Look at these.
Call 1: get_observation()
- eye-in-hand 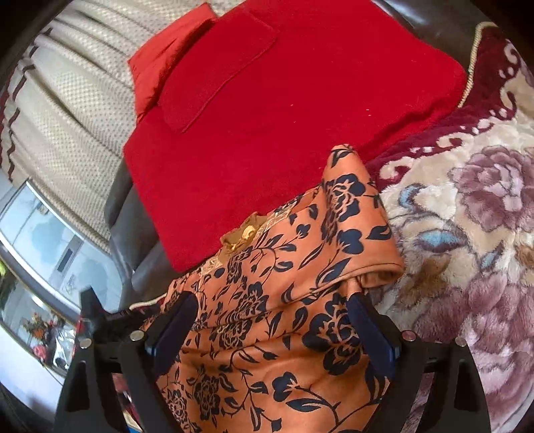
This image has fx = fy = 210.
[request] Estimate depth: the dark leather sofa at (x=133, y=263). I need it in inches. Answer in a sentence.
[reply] From where the picture was taken, the dark leather sofa at (x=133, y=263) is about 32.9in away.
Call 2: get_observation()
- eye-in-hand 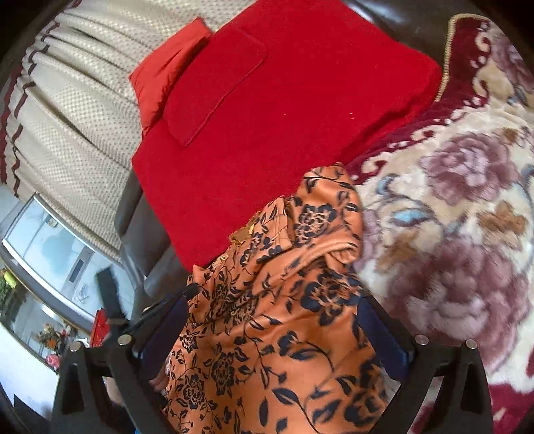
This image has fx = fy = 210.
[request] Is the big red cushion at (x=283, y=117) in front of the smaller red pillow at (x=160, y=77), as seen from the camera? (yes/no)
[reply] yes
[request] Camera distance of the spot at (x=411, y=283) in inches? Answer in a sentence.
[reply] From the look of it, the spot at (x=411, y=283) is 6.1in from the camera.
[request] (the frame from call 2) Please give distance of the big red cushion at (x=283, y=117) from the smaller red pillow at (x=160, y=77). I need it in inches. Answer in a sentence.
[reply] The estimated distance from the smaller red pillow at (x=160, y=77) to the big red cushion at (x=283, y=117) is 20.5in.
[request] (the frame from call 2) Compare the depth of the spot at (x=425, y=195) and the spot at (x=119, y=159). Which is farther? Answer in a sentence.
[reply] Between the spot at (x=425, y=195) and the spot at (x=119, y=159), the more distant from the lens is the spot at (x=119, y=159).
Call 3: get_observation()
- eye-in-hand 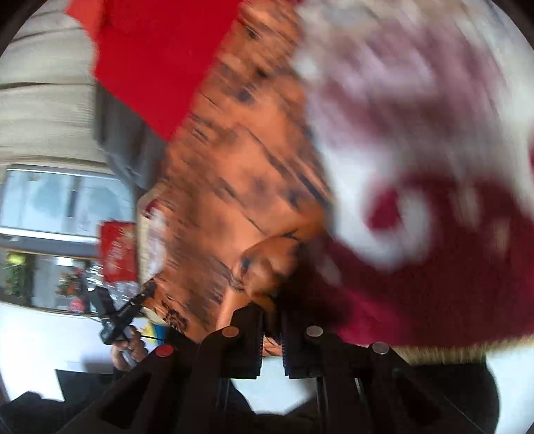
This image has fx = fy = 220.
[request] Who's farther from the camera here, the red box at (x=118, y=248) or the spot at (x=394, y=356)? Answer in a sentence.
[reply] Comparing how far the red box at (x=118, y=248) and the spot at (x=394, y=356) are from the camera, the farther is the red box at (x=118, y=248).
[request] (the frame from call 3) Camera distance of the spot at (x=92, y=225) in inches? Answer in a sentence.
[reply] From where the picture was taken, the spot at (x=92, y=225) is about 42.2in away.
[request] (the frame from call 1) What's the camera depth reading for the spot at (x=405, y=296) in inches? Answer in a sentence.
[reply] The z-distance from the camera to the spot at (x=405, y=296) is 6.0in.
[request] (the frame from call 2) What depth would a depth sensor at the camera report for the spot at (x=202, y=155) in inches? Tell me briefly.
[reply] The spot at (x=202, y=155) is at a depth of 20.4in.
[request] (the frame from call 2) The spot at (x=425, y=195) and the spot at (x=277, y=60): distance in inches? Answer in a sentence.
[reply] The direct distance between the spot at (x=425, y=195) and the spot at (x=277, y=60) works out to 17.1in.
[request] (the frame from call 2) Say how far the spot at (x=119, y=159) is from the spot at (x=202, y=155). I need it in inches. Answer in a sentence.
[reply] The actual distance between the spot at (x=119, y=159) and the spot at (x=202, y=155) is close to 27.2in.
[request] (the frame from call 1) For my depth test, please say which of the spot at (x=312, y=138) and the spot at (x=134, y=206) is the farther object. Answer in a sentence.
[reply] For the spot at (x=312, y=138) versus the spot at (x=134, y=206), the deeper object is the spot at (x=134, y=206).
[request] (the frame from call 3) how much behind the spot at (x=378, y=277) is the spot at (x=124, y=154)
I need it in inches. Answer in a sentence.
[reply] The camera's distance to the spot at (x=124, y=154) is greater than its distance to the spot at (x=378, y=277) by 28.9in.
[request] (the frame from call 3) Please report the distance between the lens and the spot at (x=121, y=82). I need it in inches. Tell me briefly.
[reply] The camera depth at the spot at (x=121, y=82) is 18.9in.
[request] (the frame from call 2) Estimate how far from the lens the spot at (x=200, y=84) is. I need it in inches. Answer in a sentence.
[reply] Along the camera's viewing axis, the spot at (x=200, y=84) is 17.7in out.
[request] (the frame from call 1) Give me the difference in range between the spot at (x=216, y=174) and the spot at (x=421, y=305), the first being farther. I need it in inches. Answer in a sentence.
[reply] With the spot at (x=421, y=305) set to zero depth, the spot at (x=216, y=174) sits at 13.4in.
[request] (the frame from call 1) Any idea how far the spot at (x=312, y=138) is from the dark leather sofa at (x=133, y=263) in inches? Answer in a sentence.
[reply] The distance from the spot at (x=312, y=138) to the dark leather sofa at (x=133, y=263) is 36.9in.
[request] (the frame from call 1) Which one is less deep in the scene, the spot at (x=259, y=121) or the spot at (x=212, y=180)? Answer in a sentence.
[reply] Between the spot at (x=259, y=121) and the spot at (x=212, y=180), the one closer to the camera is the spot at (x=259, y=121).
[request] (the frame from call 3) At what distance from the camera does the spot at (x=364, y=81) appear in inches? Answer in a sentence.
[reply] In camera coordinates, the spot at (x=364, y=81) has a depth of 4.4in.
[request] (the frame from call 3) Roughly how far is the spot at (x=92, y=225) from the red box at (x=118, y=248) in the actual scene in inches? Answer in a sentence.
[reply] The spot at (x=92, y=225) and the red box at (x=118, y=248) sit about 18.6in from each other.
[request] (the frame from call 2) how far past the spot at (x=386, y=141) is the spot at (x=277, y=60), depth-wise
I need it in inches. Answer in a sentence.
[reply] Seen from the camera, the spot at (x=277, y=60) lies further off than the spot at (x=386, y=141) by about 2.5in.
